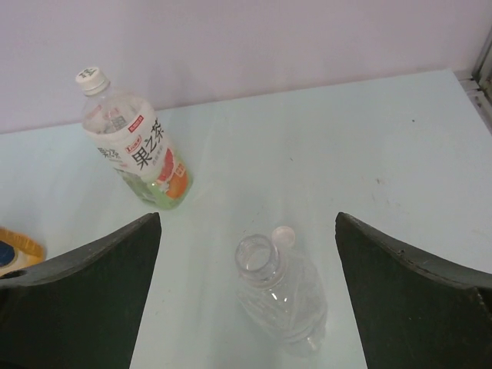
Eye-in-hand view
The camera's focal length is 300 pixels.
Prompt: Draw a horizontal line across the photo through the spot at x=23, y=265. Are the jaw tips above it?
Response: Yes.

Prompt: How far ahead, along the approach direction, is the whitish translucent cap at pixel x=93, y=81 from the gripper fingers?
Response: The whitish translucent cap at pixel x=93, y=81 is 21.4 cm ahead.

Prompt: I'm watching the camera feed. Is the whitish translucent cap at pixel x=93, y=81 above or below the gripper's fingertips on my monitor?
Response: The whitish translucent cap at pixel x=93, y=81 appears above the gripper's fingertips in the photo.

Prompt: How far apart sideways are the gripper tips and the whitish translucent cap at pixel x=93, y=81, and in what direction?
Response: For the whitish translucent cap at pixel x=93, y=81: 16.9 cm left.

